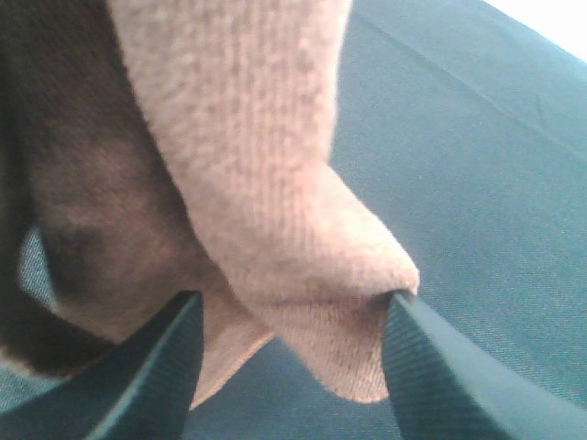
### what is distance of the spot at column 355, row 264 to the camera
11.8 centimetres

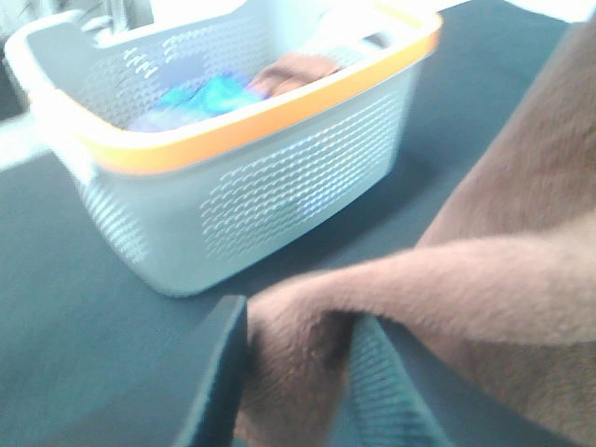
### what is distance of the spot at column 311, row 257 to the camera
45.5 centimetres

